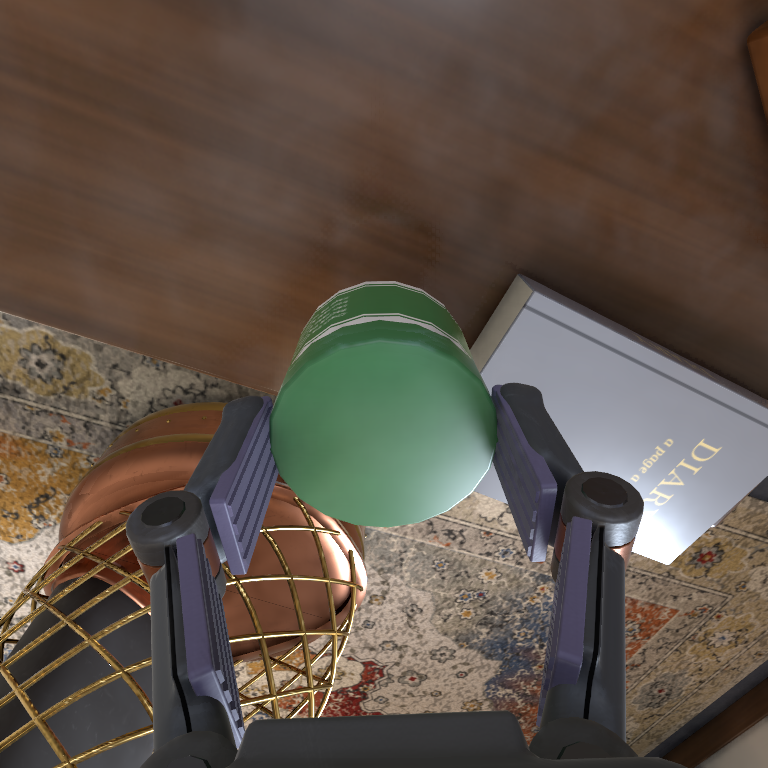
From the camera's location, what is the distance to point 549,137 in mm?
202

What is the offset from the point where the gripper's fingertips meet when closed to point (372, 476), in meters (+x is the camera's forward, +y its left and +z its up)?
(0.005, 0.003, -0.010)

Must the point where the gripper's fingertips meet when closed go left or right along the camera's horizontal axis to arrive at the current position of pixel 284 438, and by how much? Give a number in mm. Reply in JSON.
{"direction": "left", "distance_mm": 28}

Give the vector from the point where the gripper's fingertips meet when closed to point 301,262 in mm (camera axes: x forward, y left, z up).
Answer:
(91, 39, 75)

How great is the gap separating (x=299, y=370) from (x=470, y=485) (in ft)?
0.204

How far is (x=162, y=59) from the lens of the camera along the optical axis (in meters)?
0.187

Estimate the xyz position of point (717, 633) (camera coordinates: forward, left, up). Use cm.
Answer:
(127.2, -89.6, -67.0)

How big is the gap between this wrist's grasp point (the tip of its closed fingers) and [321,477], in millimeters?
22

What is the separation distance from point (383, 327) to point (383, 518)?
0.202 feet

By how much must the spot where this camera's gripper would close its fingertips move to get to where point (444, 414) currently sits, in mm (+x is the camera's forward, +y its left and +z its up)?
(-5, -17, 9)

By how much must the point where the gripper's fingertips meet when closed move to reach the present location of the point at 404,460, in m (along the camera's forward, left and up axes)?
(0.002, -0.006, -0.005)

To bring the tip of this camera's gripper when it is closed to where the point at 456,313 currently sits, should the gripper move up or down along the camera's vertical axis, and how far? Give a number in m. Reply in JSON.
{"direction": "up", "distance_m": 0.053}

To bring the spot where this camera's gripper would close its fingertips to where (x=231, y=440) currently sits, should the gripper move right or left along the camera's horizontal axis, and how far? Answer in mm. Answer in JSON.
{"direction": "left", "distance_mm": 38}

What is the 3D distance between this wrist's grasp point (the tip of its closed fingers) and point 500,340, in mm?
105

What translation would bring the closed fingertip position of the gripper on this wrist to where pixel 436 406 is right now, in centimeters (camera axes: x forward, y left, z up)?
(-0.6, -1.4, 1.1)

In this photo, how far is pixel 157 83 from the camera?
0.191 m

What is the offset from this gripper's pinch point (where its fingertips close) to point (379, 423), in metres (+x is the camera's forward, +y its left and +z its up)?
(-0.004, 0.001, 0.006)

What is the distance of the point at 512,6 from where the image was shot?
18.0 centimetres

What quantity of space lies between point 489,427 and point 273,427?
0.198 feet

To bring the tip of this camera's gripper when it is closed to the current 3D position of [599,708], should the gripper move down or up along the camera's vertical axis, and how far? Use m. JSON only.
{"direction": "down", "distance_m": 0.030}
